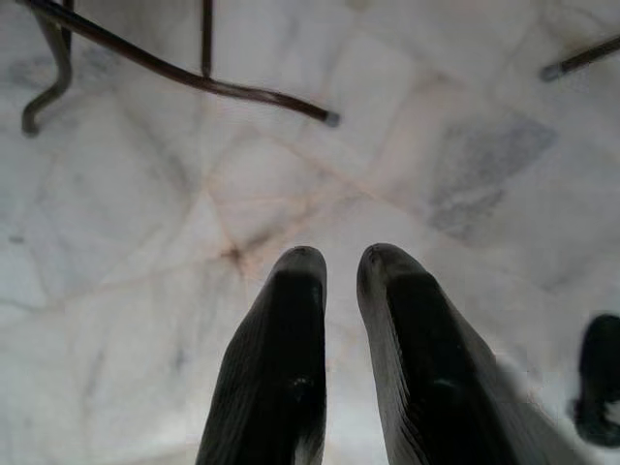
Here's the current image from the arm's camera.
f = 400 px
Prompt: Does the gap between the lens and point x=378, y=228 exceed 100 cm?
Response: no

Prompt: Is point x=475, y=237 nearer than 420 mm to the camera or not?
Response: no

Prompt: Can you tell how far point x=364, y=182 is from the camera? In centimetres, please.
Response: 70.3 cm

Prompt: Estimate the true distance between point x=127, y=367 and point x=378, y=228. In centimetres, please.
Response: 53.2 cm

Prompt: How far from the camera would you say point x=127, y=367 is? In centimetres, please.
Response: 73.1 cm

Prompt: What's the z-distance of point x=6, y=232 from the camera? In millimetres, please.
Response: 852 mm

